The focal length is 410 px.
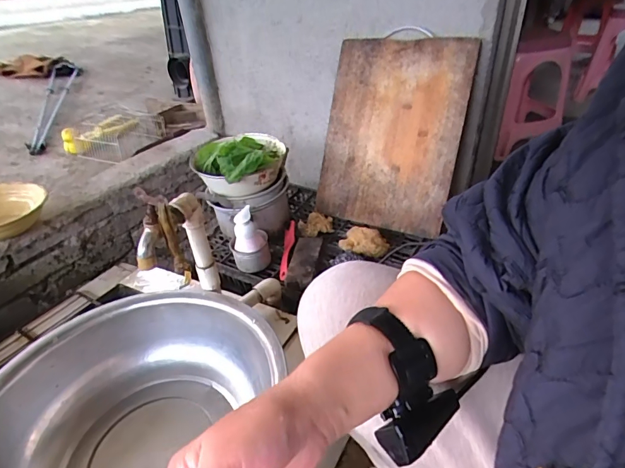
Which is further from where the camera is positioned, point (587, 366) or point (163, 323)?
point (163, 323)

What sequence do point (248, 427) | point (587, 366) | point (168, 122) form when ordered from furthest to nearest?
point (168, 122)
point (248, 427)
point (587, 366)

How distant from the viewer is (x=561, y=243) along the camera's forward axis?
195 mm

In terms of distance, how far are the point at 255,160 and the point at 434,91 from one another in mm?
374

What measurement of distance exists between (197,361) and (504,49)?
813 millimetres

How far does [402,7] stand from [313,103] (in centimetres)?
31.1

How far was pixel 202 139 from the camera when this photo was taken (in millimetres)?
1234

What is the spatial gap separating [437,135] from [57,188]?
100.4cm

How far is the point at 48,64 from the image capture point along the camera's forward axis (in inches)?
67.49

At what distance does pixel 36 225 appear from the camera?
84.4 centimetres

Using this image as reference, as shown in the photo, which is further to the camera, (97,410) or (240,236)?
(240,236)

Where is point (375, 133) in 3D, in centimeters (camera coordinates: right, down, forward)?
(13.6, -21.6, 88.1)

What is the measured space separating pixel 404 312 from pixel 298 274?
0.48 m

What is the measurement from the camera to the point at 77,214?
917 mm

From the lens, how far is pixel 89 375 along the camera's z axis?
1.911 feet

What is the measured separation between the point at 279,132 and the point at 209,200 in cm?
41.5

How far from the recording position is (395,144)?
2.821ft

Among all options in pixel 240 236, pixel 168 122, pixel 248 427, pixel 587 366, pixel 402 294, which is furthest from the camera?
pixel 168 122

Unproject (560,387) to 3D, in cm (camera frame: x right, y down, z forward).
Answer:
(11.1, 6.9, 18.4)

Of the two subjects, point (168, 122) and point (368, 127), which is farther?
point (168, 122)

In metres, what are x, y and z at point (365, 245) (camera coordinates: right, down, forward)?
(0.105, 0.022, 0.821)

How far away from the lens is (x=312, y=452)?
0.26 metres

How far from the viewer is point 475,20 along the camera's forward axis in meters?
0.76
